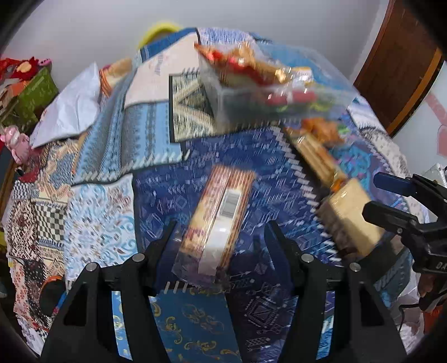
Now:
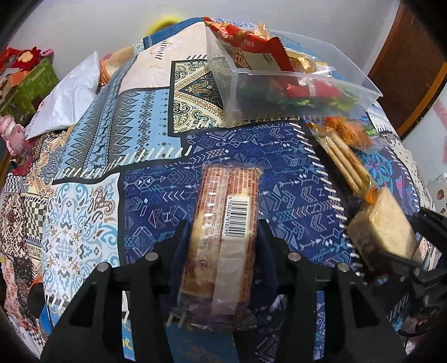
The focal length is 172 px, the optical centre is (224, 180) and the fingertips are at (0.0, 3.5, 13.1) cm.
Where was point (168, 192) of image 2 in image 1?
[172, 186]
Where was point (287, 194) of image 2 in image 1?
[264, 185]
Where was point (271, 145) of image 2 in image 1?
[253, 148]
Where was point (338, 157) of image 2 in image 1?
[308, 155]
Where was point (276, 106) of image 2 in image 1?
[259, 113]
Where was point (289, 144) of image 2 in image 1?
[268, 146]
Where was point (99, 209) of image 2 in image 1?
[116, 204]
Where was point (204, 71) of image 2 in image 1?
[197, 84]
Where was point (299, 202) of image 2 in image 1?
[274, 192]
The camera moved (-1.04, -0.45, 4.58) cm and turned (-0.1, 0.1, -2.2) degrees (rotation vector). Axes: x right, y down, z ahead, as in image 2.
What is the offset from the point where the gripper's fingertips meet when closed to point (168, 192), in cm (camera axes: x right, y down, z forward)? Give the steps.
Match in image 1: (172, 186)
Lens distortion: small
With the camera's turn undone = (172, 186) rotated by (0.1, -0.1, 2.2) degrees = (171, 184)
Shift in y = 184 - 192 = -8 px, too small to triangulate
Depth ≈ 14.0 cm
Right of the camera = (x - centre x) · depth / focal length = (168 - 224) · 14.0 / 172 = -4.6 cm
Down from the camera = (y - centre y) · depth / focal length = (192 - 180) · 14.0 / 172 = 1.0 cm
From the fingertips = (right, down, depth) - fingertips = (-4.6, 1.0, 14.0) - (0.0, 3.5, 13.1) = (-4.6, -2.5, 0.9) cm
Between the fingers? no
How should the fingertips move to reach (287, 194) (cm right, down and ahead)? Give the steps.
Match in image 1: (264, 185)
Lens distortion: small
With the camera's turn undone = (264, 185) rotated by (0.1, -0.1, 2.2) degrees = (263, 186)
Shift in x = 263 - 287 = -24 px
Pixels from centre = 263 - 224 = 39 px
Depth = (focal length · move right - pixels from centre · move ahead) / shift = (172 · (-1.04) - 39 · 4.58) / (-24) = (-178.88 - 178.62) / (-24) = -357.5 / (-24) = 14.9 cm
Right of the camera ≈ 5.8 cm
Down from the camera ≈ 1.3 cm
From the fingertips = (right, down, depth) - fingertips = (5.8, 1.3, 14.9) - (0.0, 3.5, 13.1) = (5.8, -2.2, 1.8) cm
Between the fingers? no
